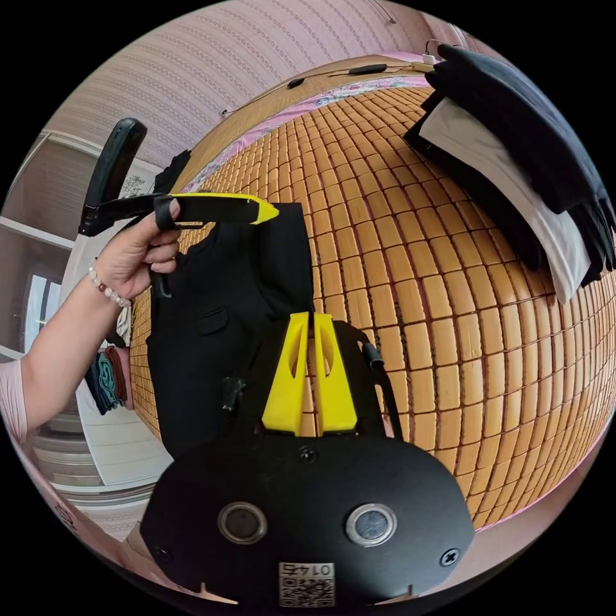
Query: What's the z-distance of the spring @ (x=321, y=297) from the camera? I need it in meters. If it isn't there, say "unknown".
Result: unknown
Query: The bamboo bed mat @ (x=398, y=269): less than 0.3 metres from camera? Write 1 for yes and 0 for no. If it isn't there, say "unknown".
Result: 1
